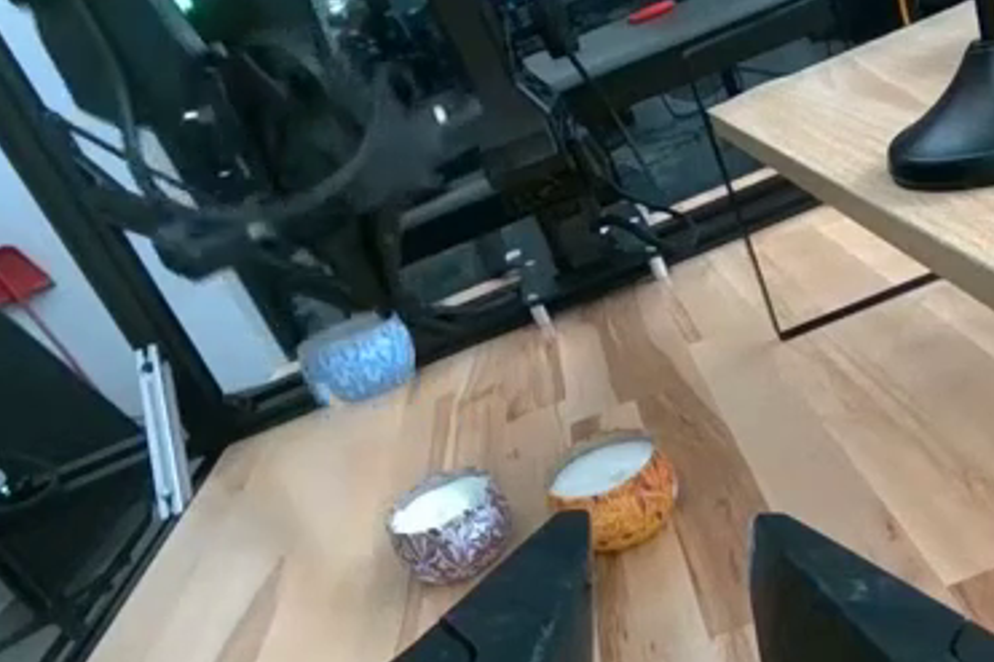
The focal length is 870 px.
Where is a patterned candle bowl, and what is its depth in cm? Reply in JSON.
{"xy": [446, 523], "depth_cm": 42.9}
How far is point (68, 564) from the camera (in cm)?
278.8
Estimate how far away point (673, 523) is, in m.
0.42
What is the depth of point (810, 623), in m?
0.08
